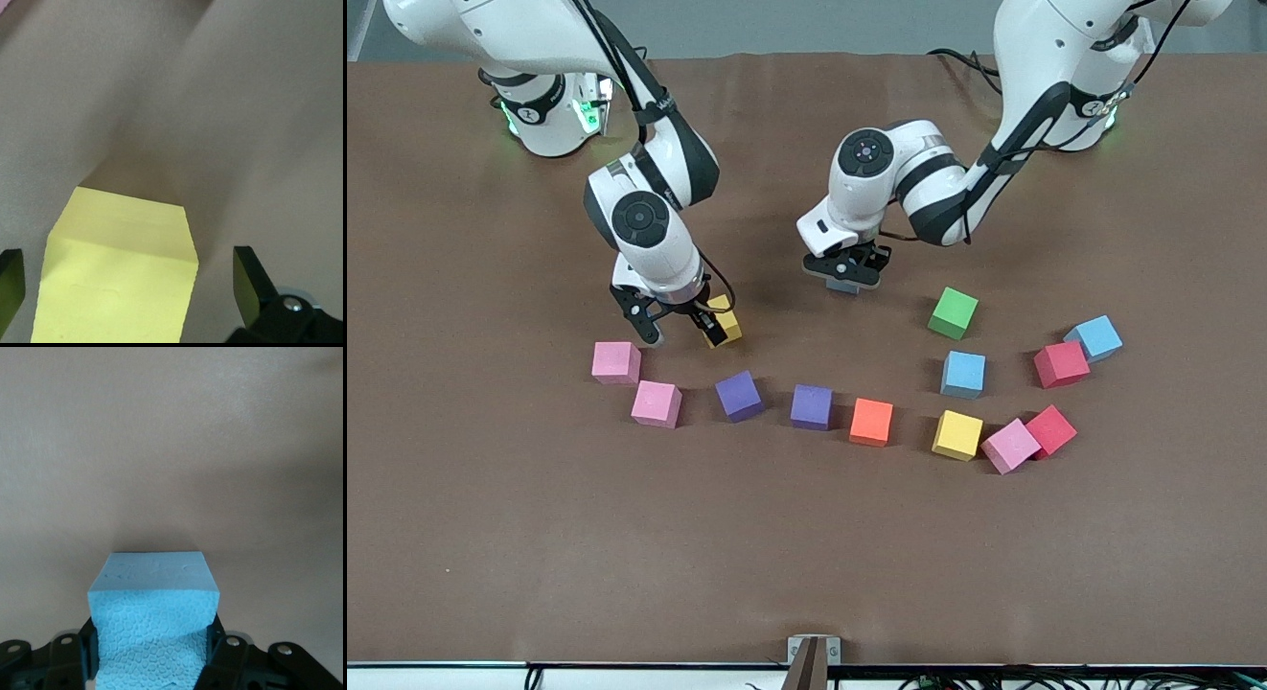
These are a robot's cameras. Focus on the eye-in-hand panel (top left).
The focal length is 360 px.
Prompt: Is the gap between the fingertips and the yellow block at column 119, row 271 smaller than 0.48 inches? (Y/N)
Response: N

